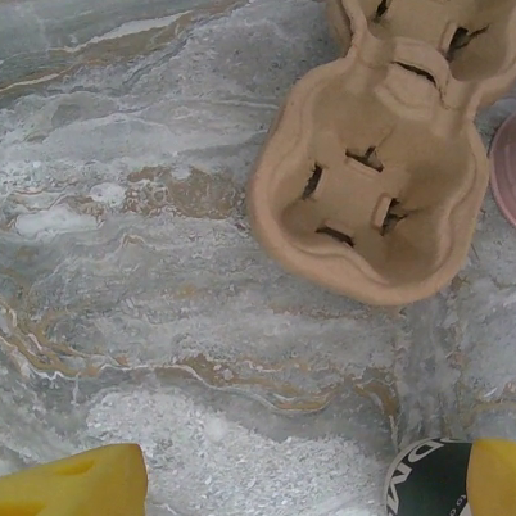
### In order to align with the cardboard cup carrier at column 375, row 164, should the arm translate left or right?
right

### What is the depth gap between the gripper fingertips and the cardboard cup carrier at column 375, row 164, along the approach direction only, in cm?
20.8

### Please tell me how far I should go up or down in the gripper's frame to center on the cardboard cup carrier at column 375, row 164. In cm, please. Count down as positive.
-1.0

